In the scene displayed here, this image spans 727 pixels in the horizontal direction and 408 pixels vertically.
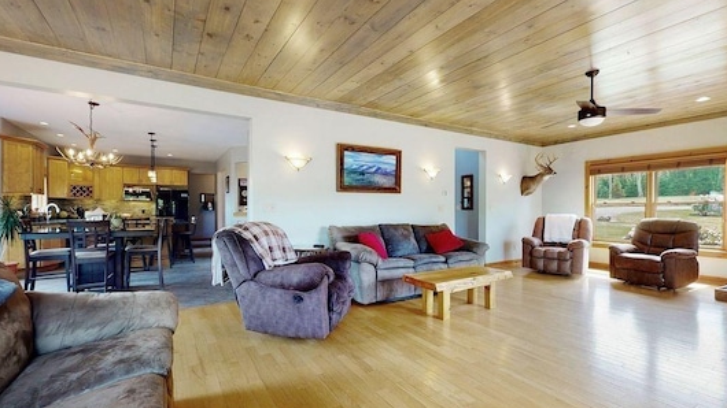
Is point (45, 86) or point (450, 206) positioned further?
point (450, 206)

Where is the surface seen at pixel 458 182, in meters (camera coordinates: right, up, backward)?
(2.24, 0.49, -7.95)

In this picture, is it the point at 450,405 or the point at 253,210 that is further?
the point at 253,210

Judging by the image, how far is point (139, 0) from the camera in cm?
234

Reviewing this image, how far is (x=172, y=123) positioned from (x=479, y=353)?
5.64m

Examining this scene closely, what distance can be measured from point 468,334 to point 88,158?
19.8ft

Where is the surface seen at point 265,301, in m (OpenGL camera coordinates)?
(-0.84, -0.84, -2.84)

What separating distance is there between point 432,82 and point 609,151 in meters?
4.42

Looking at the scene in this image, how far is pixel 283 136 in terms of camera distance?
170 inches

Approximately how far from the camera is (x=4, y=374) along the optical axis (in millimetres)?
1236

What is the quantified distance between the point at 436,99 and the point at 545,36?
5.88 ft

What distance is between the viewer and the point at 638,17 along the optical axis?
2521 mm

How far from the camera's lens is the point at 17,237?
5226 millimetres

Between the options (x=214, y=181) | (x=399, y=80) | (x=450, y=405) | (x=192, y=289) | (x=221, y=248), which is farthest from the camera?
(x=214, y=181)

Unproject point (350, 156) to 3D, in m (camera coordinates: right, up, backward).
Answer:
(-0.19, 0.67, -4.82)

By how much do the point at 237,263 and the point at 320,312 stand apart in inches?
33.3

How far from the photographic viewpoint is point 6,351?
128 centimetres

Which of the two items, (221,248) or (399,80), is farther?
(399,80)

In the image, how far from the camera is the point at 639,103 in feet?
15.0

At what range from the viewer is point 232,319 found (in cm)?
338

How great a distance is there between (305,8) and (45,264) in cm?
647

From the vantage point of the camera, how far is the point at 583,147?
6.62m

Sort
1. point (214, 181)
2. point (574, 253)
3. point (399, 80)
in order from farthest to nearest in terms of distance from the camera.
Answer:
point (214, 181)
point (574, 253)
point (399, 80)
